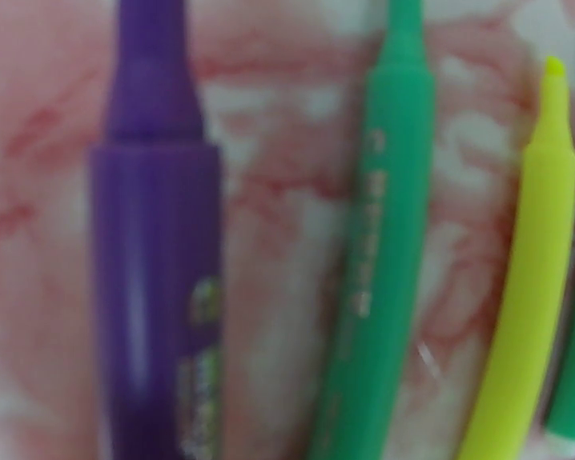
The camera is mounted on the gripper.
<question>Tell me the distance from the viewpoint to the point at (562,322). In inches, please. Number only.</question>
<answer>5.2</answer>
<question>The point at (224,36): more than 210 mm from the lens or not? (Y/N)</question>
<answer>N.</answer>
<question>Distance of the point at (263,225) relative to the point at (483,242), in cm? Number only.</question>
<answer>5.5</answer>
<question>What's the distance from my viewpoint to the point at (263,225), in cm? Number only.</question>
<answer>10.4</answer>
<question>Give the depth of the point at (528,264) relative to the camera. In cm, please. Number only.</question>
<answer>11.4</answer>
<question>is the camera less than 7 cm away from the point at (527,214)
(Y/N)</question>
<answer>N.</answer>
